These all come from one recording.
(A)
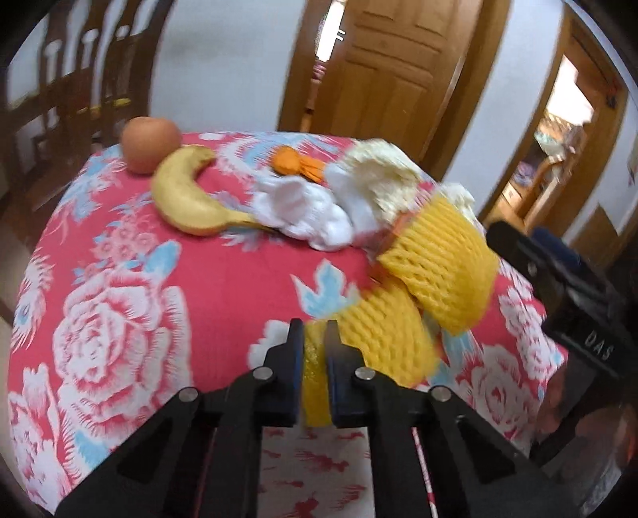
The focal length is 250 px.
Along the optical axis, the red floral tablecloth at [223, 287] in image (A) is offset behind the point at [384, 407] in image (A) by 3.5 inches.
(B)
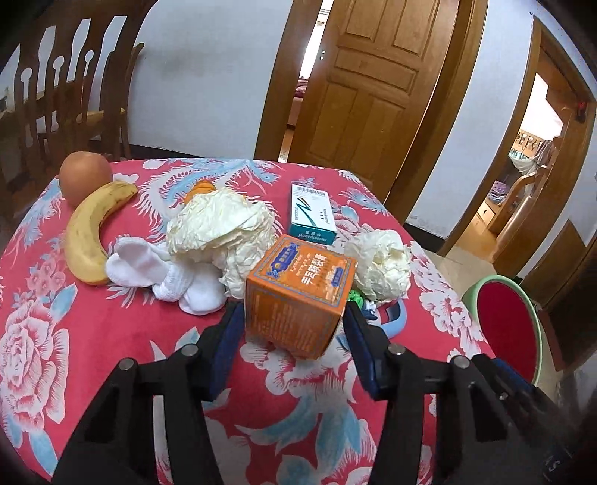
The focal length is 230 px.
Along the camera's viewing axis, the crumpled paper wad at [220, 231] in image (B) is 4.2 inches out.
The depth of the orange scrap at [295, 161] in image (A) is 10.0 inches.
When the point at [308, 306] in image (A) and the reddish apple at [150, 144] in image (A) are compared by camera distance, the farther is the reddish apple at [150, 144] in image (A).
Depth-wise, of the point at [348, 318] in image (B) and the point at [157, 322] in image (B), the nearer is the point at [348, 318] in image (B).
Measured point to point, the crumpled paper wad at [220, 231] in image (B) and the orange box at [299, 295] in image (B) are 1.9 inches apart.
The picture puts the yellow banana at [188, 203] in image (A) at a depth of 6.1 inches.
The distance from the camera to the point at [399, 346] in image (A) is 4.8 inches.
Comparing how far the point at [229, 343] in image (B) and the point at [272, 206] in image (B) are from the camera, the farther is the point at [272, 206] in image (B).
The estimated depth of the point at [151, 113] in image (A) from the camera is 42.4 inches.
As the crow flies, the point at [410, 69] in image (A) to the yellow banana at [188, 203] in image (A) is 60.7 inches.
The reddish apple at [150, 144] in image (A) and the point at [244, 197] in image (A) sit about 4.6 inches from each other.
